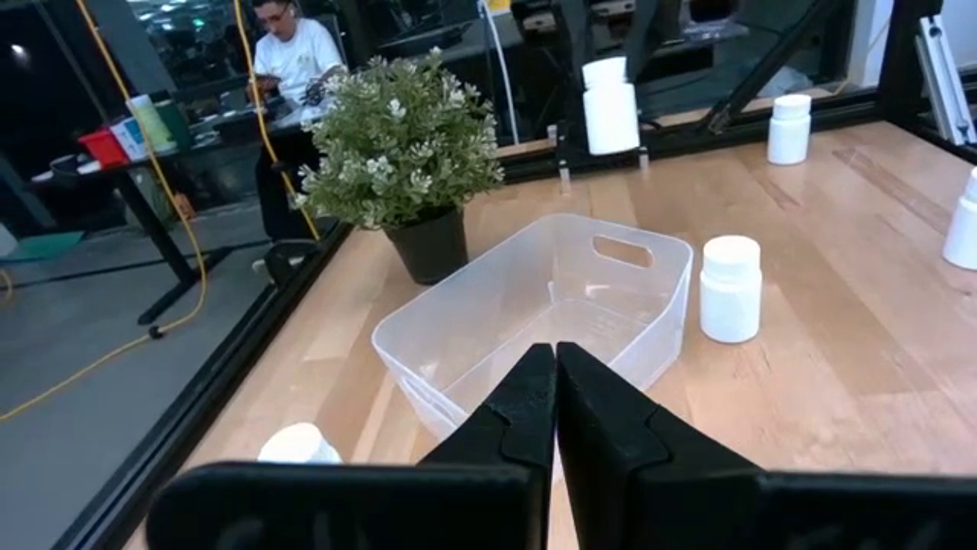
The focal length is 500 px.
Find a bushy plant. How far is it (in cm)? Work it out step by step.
Location: (405, 132)
Edges: (320, 150), (493, 131)
Apparent span = √((493 − 320)² + (150 − 131)²) = 174 px
True span ≈ 15.5 cm
Depth = focal length × true span / apparent span = 500 × 15.5 / 174 = 44.5 cm
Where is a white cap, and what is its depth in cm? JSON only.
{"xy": [730, 254], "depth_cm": 33.4}
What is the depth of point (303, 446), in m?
0.271
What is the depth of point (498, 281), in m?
0.400
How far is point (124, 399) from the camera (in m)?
1.911
